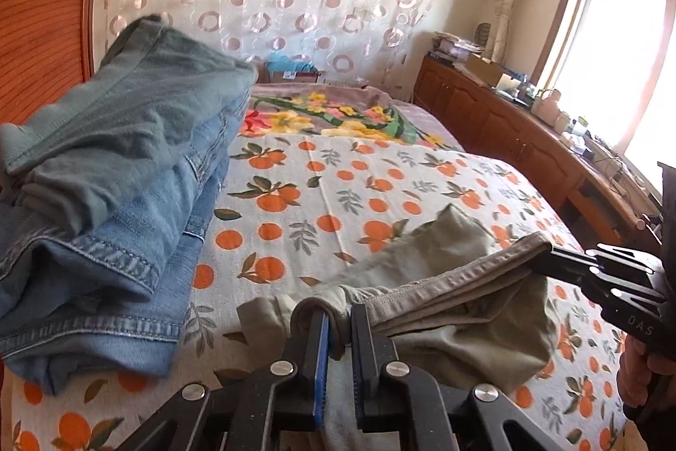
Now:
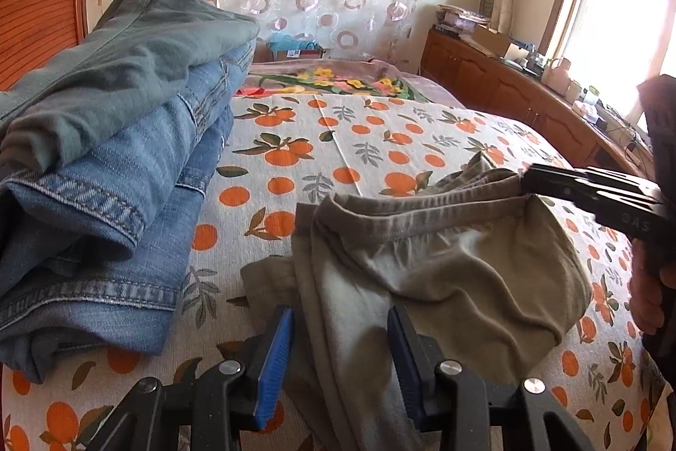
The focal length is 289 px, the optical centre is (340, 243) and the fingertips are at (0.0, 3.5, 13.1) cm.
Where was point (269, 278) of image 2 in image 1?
[258, 316]
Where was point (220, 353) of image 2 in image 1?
[216, 378]
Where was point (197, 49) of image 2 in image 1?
[200, 111]
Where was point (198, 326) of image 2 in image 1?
[198, 354]
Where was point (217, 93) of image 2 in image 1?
[216, 147]
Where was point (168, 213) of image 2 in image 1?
[174, 258]
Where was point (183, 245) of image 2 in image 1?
[186, 286]
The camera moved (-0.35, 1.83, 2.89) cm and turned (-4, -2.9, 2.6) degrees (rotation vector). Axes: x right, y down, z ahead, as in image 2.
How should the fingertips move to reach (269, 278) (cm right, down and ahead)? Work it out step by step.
Match in image 1: (258, 316)
Lens distortion: too large to triangulate
Estimated depth ≈ 14.2 cm
Right of the camera = (x − centre x) × depth / focal length = (269 − 340) × 14.2 / 289 = -3.5 cm
Down from the camera = (y − centre y) × depth / focal length = (278 − 243) × 14.2 / 289 = 1.7 cm
Offset = (right, down, depth) − fingertips = (-3.5, 1.7, 14.2) − (0.0, 3.5, 13.1) = (-3.5, -1.8, 1.1) cm
Is that point where the fingertips would close? no
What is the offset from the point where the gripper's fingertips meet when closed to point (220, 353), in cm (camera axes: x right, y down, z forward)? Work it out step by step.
Match in image 1: (216, 378)
Lens distortion: too large to triangulate
Estimated depth ≈ 12.1 cm
Right of the camera ≈ -5.7 cm
Down from the camera ≈ 5.2 cm
Offset = (right, down, depth) − fingertips = (-5.7, 5.2, 12.1) − (0.0, 3.5, 13.1) = (-5.7, 1.7, -1.0) cm
Is that point where the fingertips would close? no
